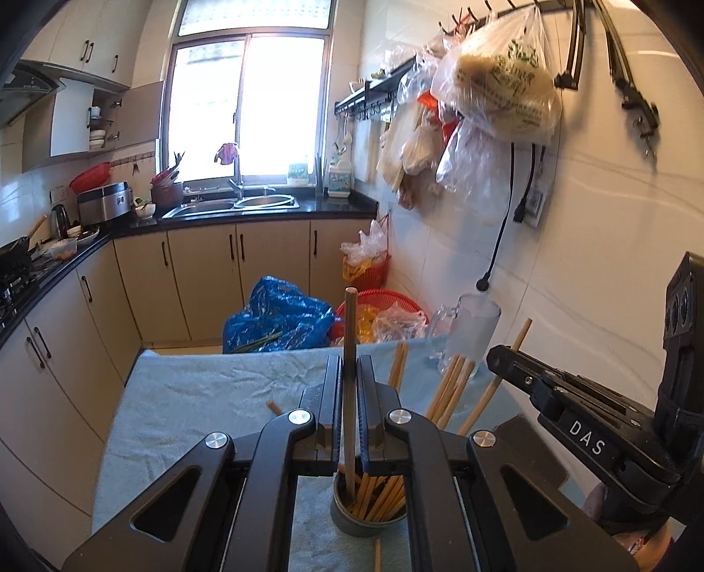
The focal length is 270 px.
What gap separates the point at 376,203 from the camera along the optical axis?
1.340 metres

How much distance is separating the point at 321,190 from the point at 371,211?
1.641 feet

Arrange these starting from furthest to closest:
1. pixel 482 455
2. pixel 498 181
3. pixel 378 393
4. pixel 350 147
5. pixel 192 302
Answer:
pixel 350 147 → pixel 192 302 → pixel 498 181 → pixel 378 393 → pixel 482 455

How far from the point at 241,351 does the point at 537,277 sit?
759 millimetres

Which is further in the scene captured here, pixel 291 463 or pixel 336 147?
pixel 336 147

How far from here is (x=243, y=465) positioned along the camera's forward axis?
0.202 ft

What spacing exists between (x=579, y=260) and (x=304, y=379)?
1.853 ft

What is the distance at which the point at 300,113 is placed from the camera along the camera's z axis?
1518 mm

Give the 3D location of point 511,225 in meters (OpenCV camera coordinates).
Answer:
(0.384, -0.163, 0.548)

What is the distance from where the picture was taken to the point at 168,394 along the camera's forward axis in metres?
0.359

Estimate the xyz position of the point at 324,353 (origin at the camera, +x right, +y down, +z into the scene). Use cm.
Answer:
(-4.9, 11.4, 50.8)

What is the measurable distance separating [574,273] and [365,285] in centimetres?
92.5

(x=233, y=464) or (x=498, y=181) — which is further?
(x=498, y=181)

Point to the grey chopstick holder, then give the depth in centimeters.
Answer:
[367, 523], 17.3 centimeters

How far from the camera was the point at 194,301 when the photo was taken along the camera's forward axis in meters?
1.288

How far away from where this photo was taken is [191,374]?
0.411 metres

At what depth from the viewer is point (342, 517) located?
198 mm

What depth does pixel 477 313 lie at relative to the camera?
42.0 cm
